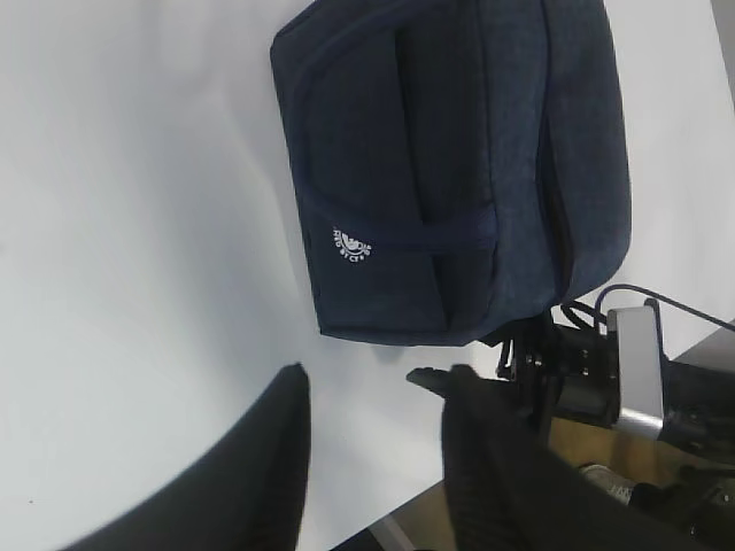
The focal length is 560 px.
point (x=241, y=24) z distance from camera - 398 mm
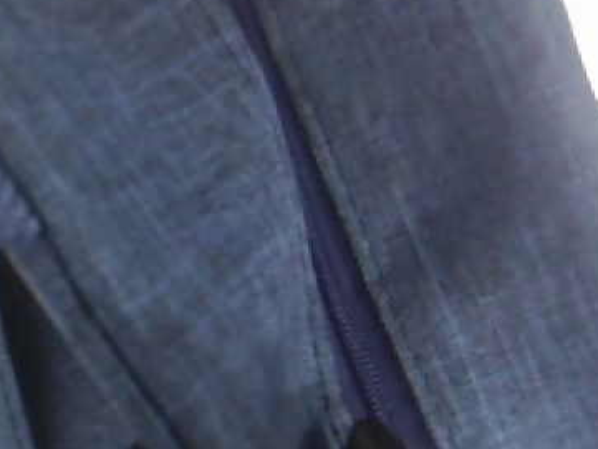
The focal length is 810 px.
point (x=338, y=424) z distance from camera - 108 mm
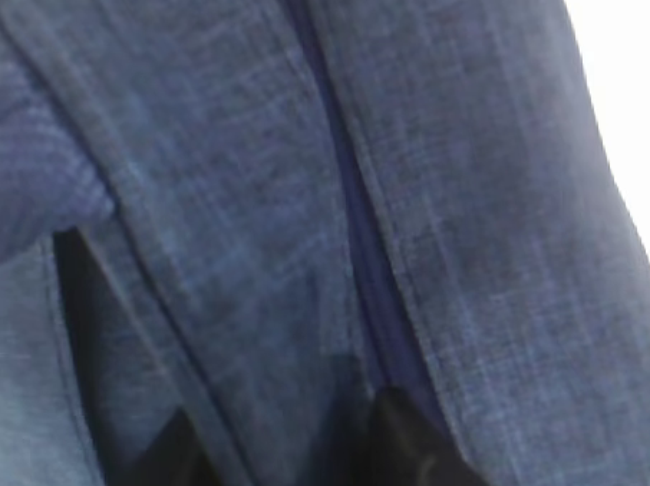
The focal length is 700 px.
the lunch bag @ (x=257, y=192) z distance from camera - 96 mm
